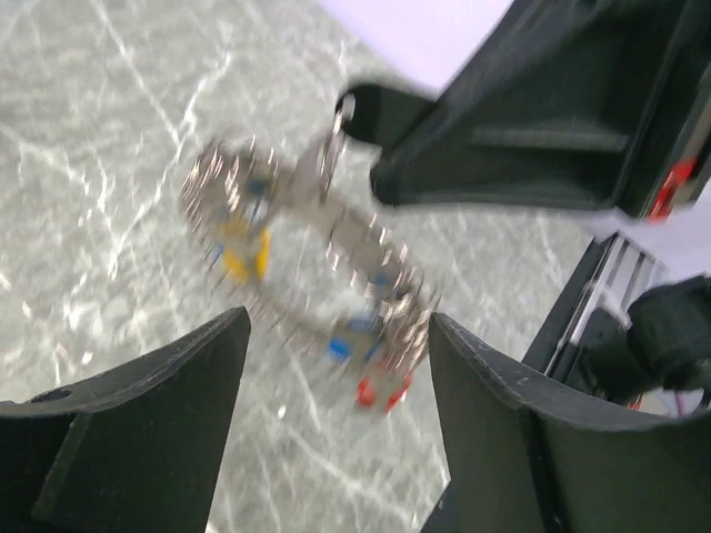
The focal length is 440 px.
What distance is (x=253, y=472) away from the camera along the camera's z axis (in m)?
0.300

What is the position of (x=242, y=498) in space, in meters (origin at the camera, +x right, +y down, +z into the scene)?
(-0.074, 0.153, 0.289)

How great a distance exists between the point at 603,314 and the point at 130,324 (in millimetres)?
520

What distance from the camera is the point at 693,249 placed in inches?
24.28

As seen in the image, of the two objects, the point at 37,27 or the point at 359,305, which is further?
the point at 37,27

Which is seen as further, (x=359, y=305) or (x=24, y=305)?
(x=359, y=305)

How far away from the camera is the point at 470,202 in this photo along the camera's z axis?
0.487 ft

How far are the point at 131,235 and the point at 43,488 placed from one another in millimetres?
347

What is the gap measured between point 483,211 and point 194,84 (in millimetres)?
387

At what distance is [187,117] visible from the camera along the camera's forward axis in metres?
0.467

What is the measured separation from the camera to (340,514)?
0.305 metres

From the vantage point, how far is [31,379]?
0.926 feet

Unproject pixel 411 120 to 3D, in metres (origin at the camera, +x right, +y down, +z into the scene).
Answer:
(0.019, -0.048, 0.141)

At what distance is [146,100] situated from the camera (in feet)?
1.508

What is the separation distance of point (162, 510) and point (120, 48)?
551 millimetres

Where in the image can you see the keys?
(247,250)

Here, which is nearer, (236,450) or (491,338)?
(236,450)

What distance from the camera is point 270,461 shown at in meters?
0.308
